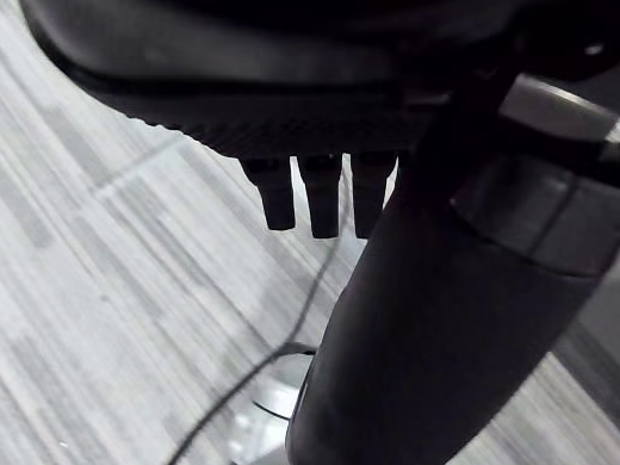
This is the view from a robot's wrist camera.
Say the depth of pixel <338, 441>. 11.2 cm
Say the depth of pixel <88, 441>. 53.7 cm
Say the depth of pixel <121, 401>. 55.3 cm
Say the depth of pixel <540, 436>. 58.4 cm
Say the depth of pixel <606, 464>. 58.1 cm
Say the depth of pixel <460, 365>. 7.8 cm
